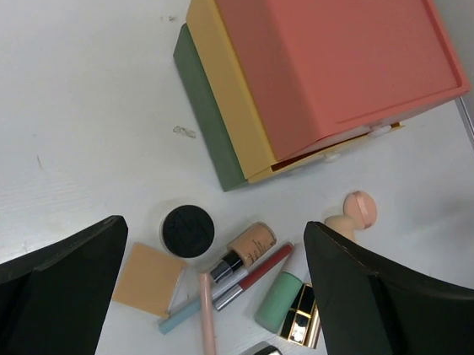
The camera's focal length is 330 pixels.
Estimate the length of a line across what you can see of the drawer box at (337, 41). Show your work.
Real size ≈ 28.1 cm
Endpoints: (189, 97), (433, 5)
Size in the image = √((433 − 189)² + (97 − 5)²) = 261 px
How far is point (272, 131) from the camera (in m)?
0.295
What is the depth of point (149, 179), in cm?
40.6
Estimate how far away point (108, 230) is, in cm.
12.9
